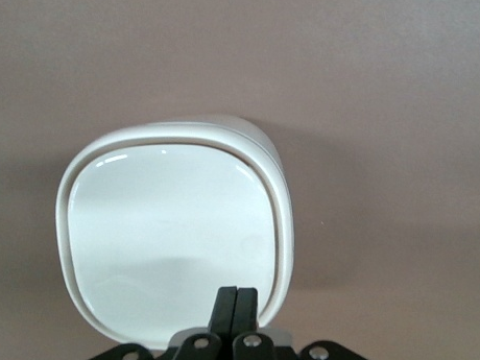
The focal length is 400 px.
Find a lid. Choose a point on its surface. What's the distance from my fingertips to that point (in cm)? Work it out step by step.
Where the fingertips would meet: at (241, 300), depth ≈ 15.5 cm
Lid: at (174, 213), depth ≈ 20.8 cm
Forward = object depth - fingertip depth = 20.8 - 15.5 = 5.3 cm
Right of the fingertips ≈ -3.8 cm
Down from the fingertips ≈ -2.7 cm
Distance = √(forward² + right² + down²) = √(5.3² + (-3.8)² + (-2.7)²) = 7.1 cm
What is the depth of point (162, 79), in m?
0.33
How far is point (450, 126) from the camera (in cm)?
32.9
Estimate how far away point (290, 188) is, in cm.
34.3
